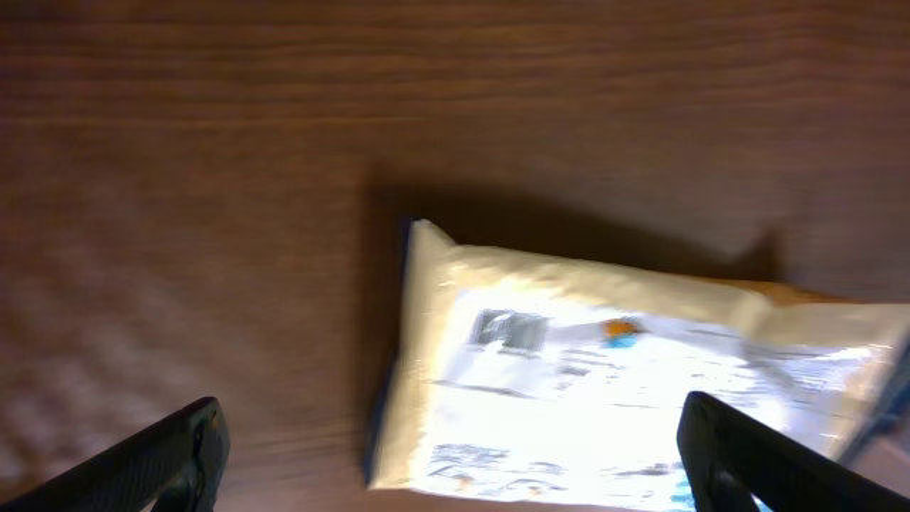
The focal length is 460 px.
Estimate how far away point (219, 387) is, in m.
0.207
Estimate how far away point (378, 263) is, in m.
0.195
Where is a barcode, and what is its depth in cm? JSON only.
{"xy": [506, 327], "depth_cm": 17.3}
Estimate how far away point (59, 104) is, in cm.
16.3
